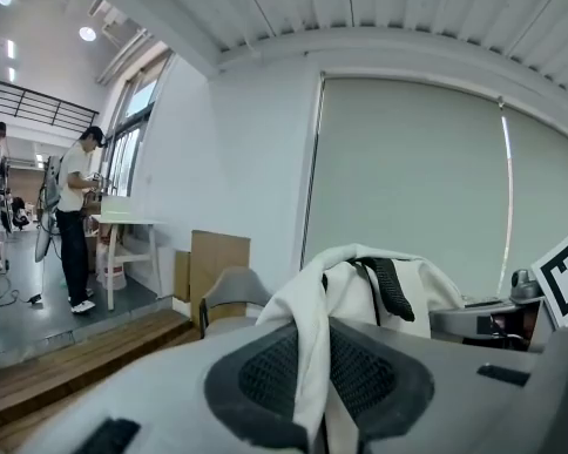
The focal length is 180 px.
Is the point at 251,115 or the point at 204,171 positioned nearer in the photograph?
the point at 251,115

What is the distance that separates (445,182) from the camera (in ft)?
3.286

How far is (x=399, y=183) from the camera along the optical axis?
45.18 inches

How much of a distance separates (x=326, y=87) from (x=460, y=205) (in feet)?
5.090

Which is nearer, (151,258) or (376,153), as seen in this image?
(376,153)

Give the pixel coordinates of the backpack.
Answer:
[373,284]

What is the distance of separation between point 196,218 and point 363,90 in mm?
1898

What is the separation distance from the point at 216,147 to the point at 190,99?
0.932 meters

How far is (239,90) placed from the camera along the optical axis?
148.5 centimetres

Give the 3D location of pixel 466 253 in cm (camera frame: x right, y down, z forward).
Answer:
(138.3, 20.2, 92.2)

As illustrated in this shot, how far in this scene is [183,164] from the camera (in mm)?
1711

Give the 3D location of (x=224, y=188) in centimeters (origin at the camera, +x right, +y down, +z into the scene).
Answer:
(-50.8, -32.9, 149.0)

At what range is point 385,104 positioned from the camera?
3.858 feet

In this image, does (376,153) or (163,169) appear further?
(163,169)

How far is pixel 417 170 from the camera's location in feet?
3.582

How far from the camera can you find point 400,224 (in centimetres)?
114.2

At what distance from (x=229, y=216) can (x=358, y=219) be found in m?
1.037

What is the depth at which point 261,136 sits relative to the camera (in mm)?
1373
